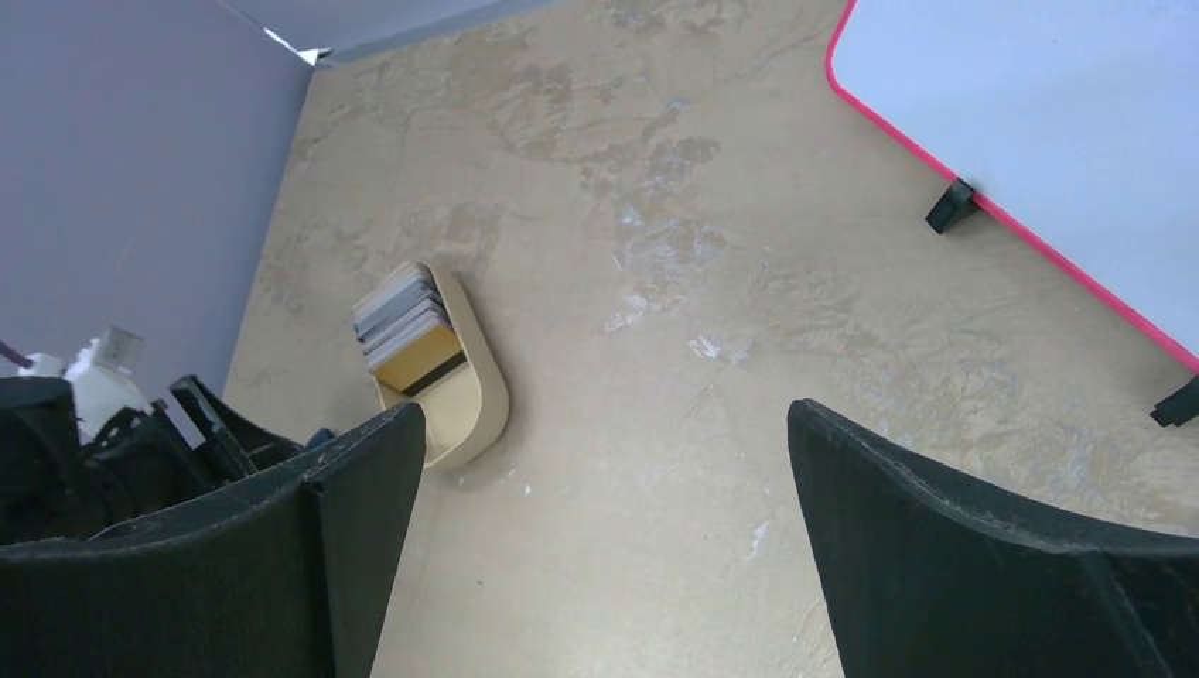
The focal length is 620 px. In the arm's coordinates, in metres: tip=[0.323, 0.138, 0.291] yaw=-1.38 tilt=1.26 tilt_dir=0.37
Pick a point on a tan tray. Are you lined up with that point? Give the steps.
Tan tray: pixel (481, 399)
Where the gripper would land if it went straight down: (830, 496)
Offset right in the picture: about -0.246 m
Offset up in the picture: about 0.083 m
Picture right, in the arm's axes = (cos(yaw), sin(yaw)) = (cos(-1.38), sin(-1.38)) = (0.190, -0.982)
Picture up, in the arm's axes = (-sin(yaw), cos(yaw)) = (0.982, 0.190)
Move = offset right * picture right + offset up * picture up = -0.246 * (0.190, -0.982) + 0.083 * (0.982, 0.190) = (0.035, 0.257) m
Target = tip + move = (0.323, 0.138) + (0.035, 0.257) = (0.358, 0.395) m
Length of the move = sqrt(0.035^2 + 0.257^2) = 0.259 m
Lined up (within 0.02 m)? 0.259 >= 0.02, so no
